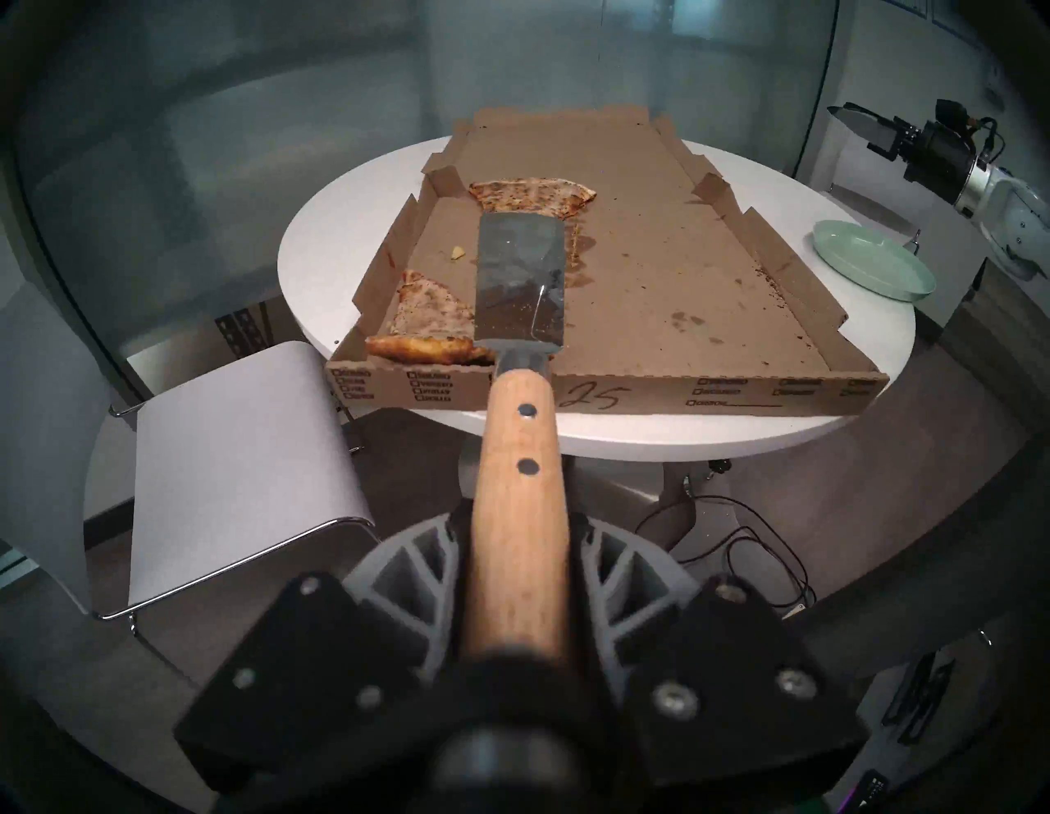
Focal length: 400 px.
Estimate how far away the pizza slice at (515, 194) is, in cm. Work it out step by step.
Actual size: about 16.8 cm
Opposite edges: (469, 190), (589, 201)
Apparent size = sqrt((589 - 469)^2 + (201 - 190)^2) = 121 px
Depth = focal length * actual size / apparent size = 400 * 16.8 / 121 = 55.5 cm
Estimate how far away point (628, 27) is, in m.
0.890
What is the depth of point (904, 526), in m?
0.994
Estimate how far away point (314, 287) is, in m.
0.412
